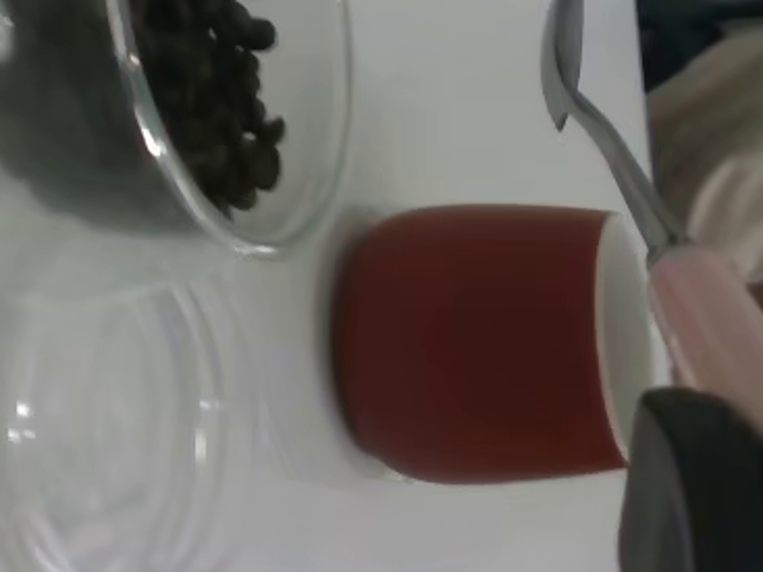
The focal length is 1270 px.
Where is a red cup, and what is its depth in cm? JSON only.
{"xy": [497, 356], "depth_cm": 38.5}
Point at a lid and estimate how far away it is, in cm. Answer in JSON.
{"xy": [113, 427], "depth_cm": 30.7}
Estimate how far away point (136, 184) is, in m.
0.21
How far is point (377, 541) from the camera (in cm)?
44.0
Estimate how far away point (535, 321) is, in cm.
38.1
